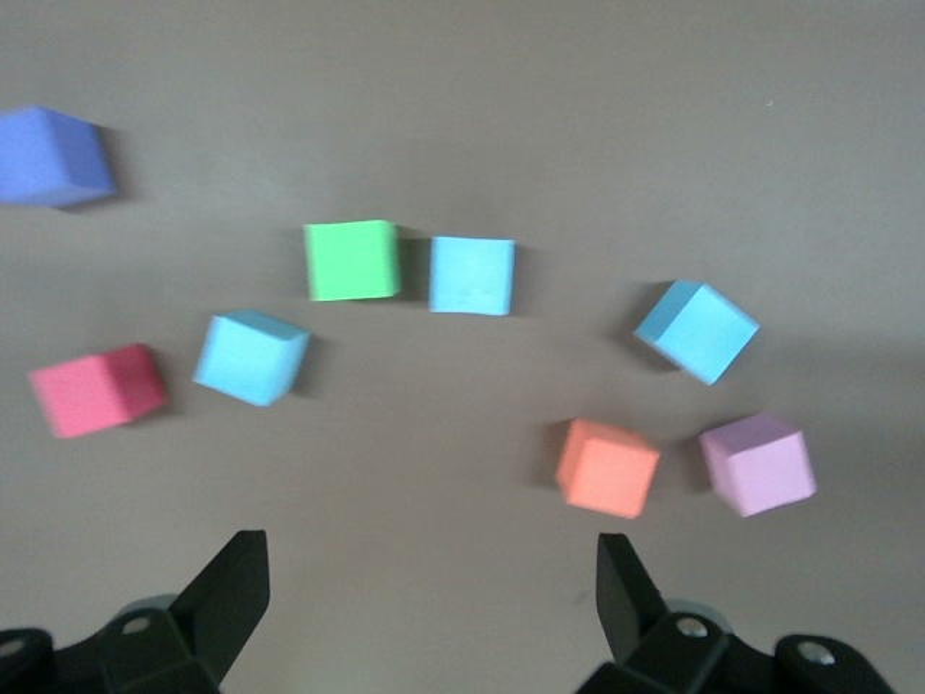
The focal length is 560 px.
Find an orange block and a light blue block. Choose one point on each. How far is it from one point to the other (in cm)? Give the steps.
Orange block: at (609, 463), depth ≈ 47.6 cm
Light blue block: at (470, 268), depth ≈ 44.6 cm
Gap in the image plane ≈ 20.0 cm
Depth gap = 47.6 - 44.6 = 3.0 cm
Straight-line distance = sqrt(gap in the image plane^2 + depth gap^2) = sqrt(20.0^2 + 3.0^2) = 20.2 cm
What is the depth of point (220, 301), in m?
0.510
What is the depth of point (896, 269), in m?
0.506
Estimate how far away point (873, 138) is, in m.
0.485
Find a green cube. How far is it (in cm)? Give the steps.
Position in the image: (351, 253)
Opposite edges: (350, 223), (355, 298)
Apparent span = sqrt((355 - 350)^2 + (298 - 223)^2) = 75 px
Actual span ≈ 5.9 cm
Distance = focal length * actual span / apparent span = 560 * 5.9 / 75 = 44.1 cm
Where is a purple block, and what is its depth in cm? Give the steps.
Position in the image: (756, 454)
Opposite edges: (712, 477), (806, 449)
Apparent span = sqrt((806 - 712)^2 + (477 - 449)^2) = 98 px
Actual span ≈ 8.6 cm
Distance = focal length * actual span / apparent span = 560 * 8.6 / 98 = 49.1 cm
